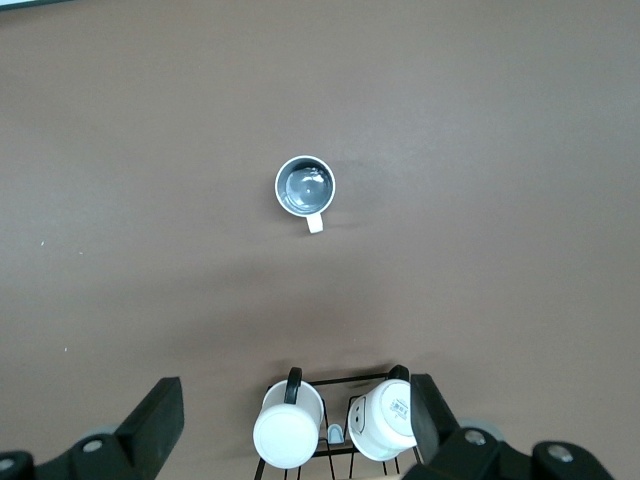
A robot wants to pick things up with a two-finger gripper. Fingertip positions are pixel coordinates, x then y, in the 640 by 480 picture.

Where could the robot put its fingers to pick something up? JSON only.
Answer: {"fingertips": [[273, 180], [334, 168]]}

